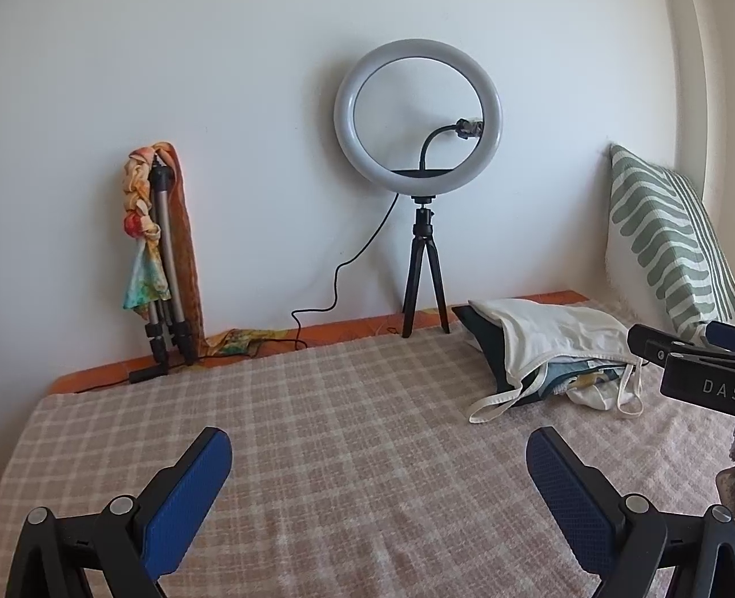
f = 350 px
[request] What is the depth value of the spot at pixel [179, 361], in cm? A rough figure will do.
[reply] 50cm from the camera.
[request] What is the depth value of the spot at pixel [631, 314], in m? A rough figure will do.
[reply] Around 0.67m.
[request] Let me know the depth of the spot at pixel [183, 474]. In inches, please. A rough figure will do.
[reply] Approximately 3in.
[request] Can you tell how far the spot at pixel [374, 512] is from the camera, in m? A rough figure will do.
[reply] 0.26m.
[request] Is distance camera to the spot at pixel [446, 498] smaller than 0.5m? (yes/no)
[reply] Yes
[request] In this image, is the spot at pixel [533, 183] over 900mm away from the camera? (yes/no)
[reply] No
